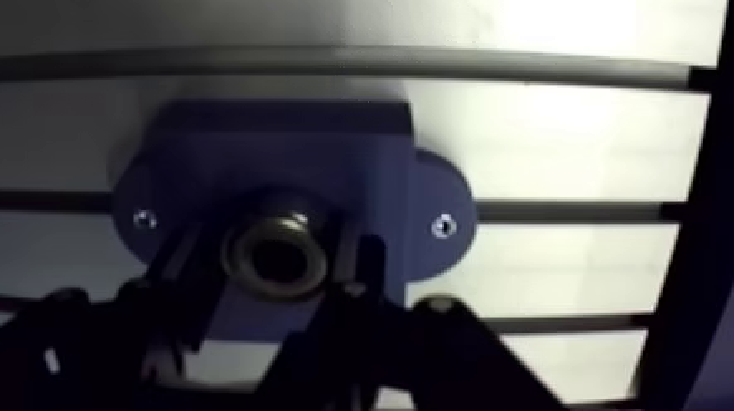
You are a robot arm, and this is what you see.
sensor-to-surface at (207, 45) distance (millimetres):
180
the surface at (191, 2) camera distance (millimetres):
173
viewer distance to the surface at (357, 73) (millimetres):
187
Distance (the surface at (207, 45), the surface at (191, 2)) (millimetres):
14
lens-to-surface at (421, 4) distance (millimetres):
173
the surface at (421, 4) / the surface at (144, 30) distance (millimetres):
82
